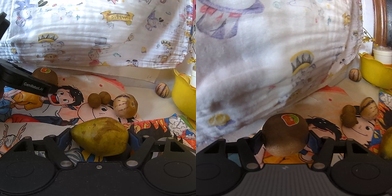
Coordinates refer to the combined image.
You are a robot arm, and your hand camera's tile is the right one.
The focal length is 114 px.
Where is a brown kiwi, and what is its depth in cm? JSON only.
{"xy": [285, 134], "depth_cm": 11.9}
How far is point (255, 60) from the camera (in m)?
0.06
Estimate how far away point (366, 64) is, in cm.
31.3
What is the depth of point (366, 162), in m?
0.05
